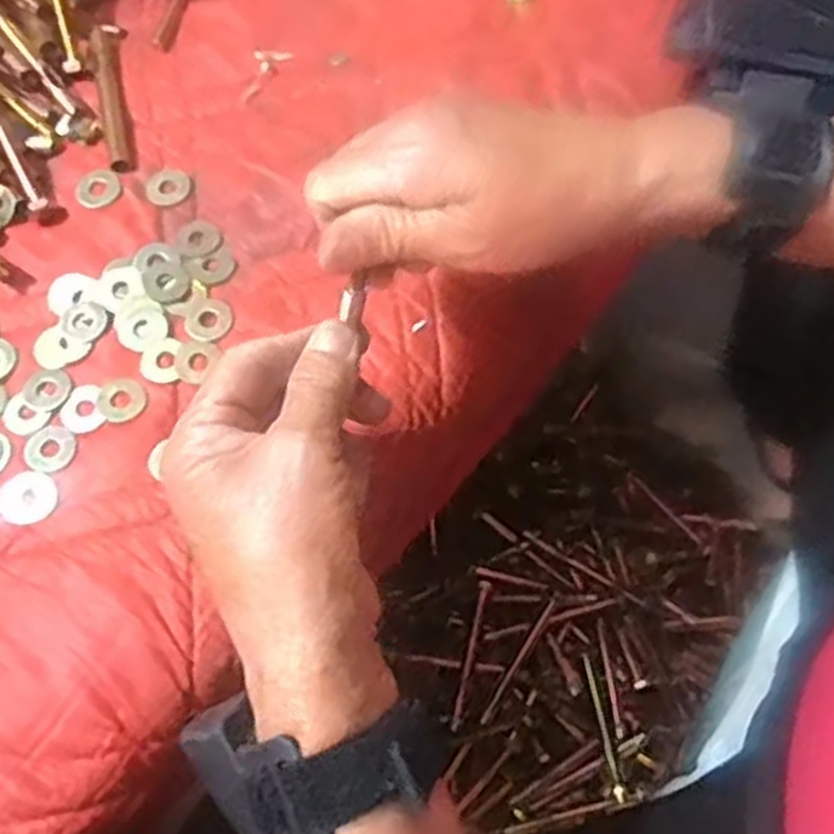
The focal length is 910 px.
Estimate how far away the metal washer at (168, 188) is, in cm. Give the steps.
Endpoints: (144, 188), (193, 188)
True size ≈ 2.5 cm
Size in the image = 193 - 144 = 49 px
Distance from the camera = focal length × true size / size in the image = 910 × 2.5 / 49 = 46.4 cm
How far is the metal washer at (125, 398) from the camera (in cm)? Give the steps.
Endpoints: (96, 401), (147, 401)
True size ≈ 2.2 cm
Size in the image = 147 - 96 = 51 px
Distance from the camera = focal length × true size / size in the image = 910 × 2.2 / 51 = 39.3 cm
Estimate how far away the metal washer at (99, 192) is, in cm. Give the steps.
Endpoints: (75, 190), (122, 190)
True size ≈ 2.3 cm
Size in the image = 122 - 75 = 47 px
Distance from the camera = focal length × true size / size in the image = 910 × 2.3 / 47 = 44.5 cm
